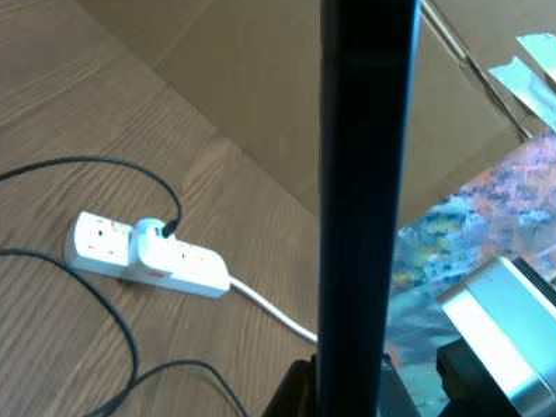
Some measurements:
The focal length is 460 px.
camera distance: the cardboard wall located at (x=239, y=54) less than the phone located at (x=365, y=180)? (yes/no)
no
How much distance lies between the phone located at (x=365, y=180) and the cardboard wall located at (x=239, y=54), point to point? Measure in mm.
Looks like 871 millimetres.
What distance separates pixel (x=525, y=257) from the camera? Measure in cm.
105.5 centimetres or so.
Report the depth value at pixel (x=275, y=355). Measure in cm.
It's about 63.7 centimetres away.
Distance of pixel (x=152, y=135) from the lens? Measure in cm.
The depth is 75.6 centimetres.
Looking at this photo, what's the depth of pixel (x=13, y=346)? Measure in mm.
I'd say 407 millimetres.
